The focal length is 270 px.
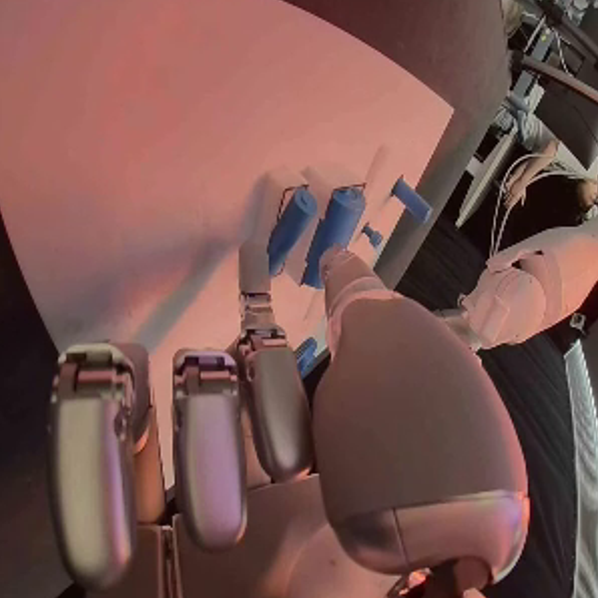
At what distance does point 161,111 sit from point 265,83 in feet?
0.141

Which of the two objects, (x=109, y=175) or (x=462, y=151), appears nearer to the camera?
(x=109, y=175)

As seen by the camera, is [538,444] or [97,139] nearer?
[97,139]

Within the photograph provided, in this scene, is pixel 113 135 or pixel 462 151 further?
pixel 462 151

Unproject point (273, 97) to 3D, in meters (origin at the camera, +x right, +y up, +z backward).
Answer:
(-0.011, 0.069, -0.103)

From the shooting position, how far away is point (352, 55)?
116mm

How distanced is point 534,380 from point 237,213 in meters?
2.295

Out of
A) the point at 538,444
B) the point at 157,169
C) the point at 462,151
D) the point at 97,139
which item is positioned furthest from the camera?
the point at 538,444

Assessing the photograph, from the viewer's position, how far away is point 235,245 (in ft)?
0.463

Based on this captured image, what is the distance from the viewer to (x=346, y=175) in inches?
6.33

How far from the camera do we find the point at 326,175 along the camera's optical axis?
0.486 feet

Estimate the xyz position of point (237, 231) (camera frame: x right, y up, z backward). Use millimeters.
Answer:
(-32, 28, -136)

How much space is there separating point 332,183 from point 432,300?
1.621 m

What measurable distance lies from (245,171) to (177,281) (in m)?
0.053

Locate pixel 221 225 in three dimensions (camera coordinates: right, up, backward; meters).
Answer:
(-0.037, 0.028, -0.125)

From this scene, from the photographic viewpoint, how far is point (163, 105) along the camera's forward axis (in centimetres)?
7.3

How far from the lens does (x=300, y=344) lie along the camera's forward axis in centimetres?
34.9

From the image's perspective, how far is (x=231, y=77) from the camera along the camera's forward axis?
85 mm

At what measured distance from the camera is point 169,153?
85mm

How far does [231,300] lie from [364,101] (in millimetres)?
128

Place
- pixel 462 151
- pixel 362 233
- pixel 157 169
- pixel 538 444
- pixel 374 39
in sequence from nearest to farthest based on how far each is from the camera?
pixel 157 169, pixel 374 39, pixel 362 233, pixel 462 151, pixel 538 444

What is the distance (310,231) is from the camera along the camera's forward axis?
16.0 centimetres

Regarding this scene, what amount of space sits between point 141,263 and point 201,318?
0.056 metres
